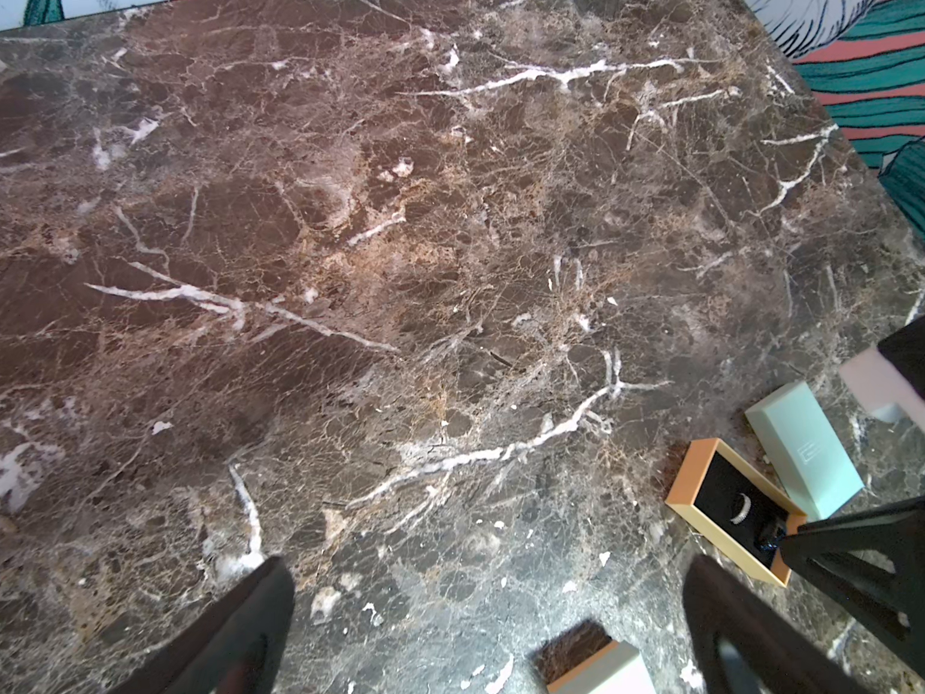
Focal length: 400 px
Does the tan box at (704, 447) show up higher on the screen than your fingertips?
Yes
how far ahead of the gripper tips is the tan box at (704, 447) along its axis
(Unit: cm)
15.1 centimetres
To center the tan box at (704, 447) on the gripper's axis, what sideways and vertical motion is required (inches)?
Right by 5.8 inches / down by 3.5 inches
